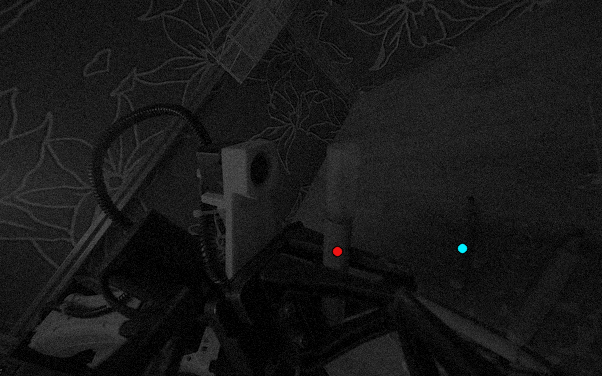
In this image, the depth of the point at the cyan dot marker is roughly 0.274 meters.
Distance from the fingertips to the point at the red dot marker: 0.034 meters.
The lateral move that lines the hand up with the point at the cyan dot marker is 0.222 meters to the right.
